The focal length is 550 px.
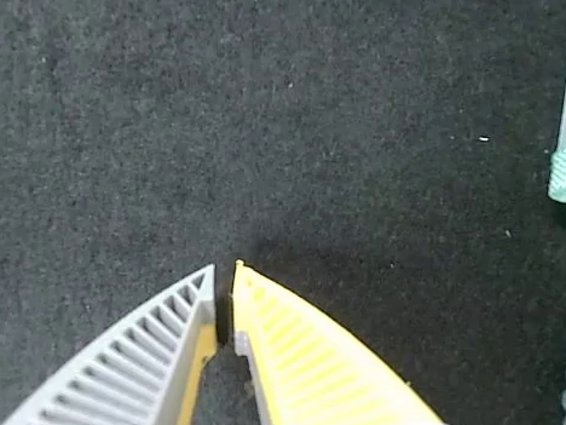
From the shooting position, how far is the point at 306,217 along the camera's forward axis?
0.455 feet

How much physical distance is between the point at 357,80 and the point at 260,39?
27mm

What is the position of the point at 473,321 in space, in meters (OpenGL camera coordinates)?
(0.045, -0.026, -0.136)

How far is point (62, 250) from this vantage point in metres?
0.138

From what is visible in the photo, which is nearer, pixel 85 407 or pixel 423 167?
pixel 85 407

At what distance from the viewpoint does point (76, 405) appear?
84 mm

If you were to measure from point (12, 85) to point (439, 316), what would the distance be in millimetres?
123

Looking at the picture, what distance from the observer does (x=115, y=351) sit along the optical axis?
0.317 feet

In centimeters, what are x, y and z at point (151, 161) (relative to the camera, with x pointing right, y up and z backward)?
(-3.4, 1.3, -13.9)

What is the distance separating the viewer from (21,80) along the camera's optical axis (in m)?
0.141

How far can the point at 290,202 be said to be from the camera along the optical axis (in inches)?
5.47

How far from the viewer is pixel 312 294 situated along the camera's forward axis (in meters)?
0.137

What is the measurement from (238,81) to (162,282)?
55 mm

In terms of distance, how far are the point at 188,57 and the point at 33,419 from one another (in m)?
0.094

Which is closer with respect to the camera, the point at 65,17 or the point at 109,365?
the point at 109,365

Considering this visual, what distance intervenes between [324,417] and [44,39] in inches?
4.64

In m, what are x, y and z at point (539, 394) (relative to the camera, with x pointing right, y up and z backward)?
(0.060, -0.042, -0.134)

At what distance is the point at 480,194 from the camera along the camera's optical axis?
0.459 feet

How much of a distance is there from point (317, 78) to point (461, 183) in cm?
4.5

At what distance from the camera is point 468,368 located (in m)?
0.135

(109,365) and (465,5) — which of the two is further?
(465,5)
